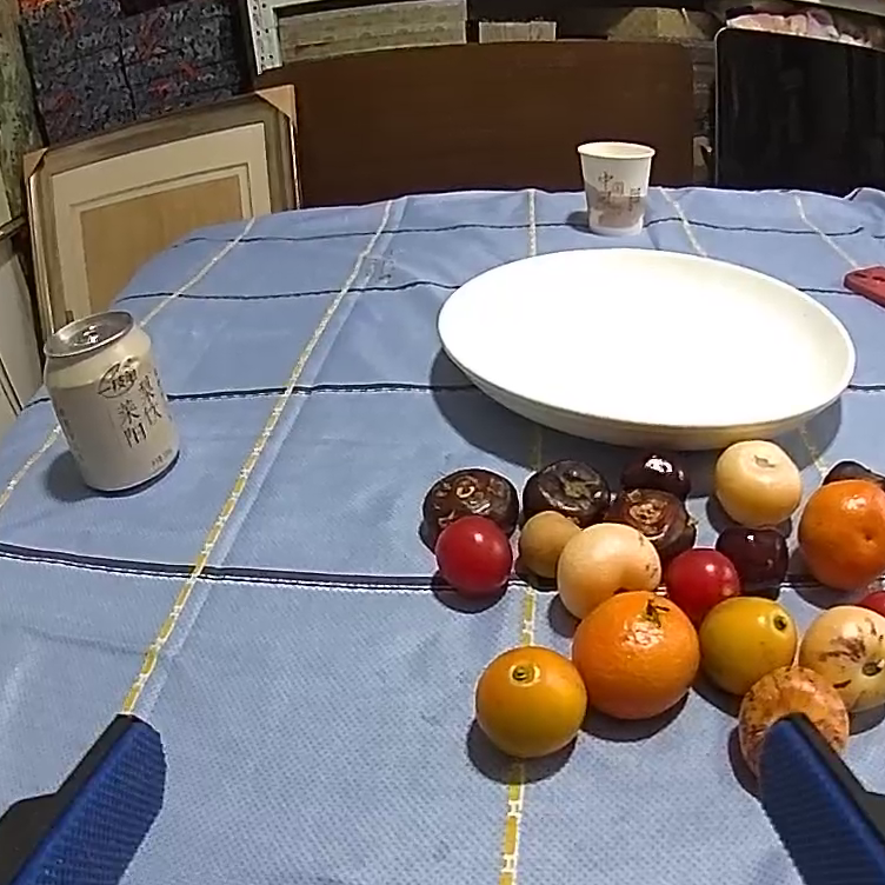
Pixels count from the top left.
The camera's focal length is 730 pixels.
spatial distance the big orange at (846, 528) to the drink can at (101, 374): 36.1 cm
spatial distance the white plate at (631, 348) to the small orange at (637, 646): 27.0 cm
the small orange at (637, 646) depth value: 23.8 cm
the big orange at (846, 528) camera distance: 26.9 cm
